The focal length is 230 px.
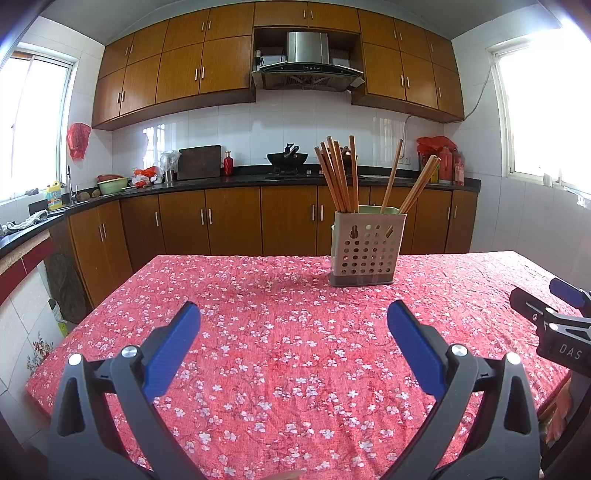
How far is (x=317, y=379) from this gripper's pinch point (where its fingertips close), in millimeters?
155

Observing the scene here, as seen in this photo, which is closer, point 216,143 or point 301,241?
point 301,241

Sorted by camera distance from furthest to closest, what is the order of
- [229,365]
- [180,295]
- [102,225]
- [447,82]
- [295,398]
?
[447,82] > [102,225] > [180,295] > [229,365] > [295,398]

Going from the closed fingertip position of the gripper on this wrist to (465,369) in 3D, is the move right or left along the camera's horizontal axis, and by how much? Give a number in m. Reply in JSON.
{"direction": "right", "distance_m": 0.059}

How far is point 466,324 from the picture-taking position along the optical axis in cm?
28.0

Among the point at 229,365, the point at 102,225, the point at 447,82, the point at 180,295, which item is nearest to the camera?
the point at 229,365

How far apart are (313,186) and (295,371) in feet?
4.528

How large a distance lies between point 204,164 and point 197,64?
930mm

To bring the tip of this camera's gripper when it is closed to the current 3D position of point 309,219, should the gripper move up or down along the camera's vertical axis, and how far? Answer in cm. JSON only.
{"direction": "up", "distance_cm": 18.6}

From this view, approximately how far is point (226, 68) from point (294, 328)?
188.9 cm

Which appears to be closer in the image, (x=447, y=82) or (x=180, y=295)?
(x=180, y=295)

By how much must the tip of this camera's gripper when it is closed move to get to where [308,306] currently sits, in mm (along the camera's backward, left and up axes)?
(-237, -23, -74)

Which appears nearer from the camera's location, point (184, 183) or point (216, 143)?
point (184, 183)

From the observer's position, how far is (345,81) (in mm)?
1534

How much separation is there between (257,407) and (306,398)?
0.052 meters

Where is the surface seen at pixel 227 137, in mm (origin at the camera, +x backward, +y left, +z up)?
(-1880, 619, 961)

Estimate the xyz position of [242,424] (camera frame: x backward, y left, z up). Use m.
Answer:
(-0.162, 0.050, -0.177)

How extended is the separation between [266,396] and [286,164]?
1628 mm

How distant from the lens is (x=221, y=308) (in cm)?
35.4

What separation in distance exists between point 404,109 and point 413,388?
91.30 inches

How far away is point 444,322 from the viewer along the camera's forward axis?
0.296 metres

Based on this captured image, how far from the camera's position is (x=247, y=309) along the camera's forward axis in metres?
0.357

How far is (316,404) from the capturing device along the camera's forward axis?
189 millimetres

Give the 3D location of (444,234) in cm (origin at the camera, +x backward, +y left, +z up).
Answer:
(-168.7, -131.3, 6.1)

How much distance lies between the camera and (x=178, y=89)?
1.365m

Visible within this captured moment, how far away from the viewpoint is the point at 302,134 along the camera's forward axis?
1926mm

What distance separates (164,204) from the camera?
1.455m
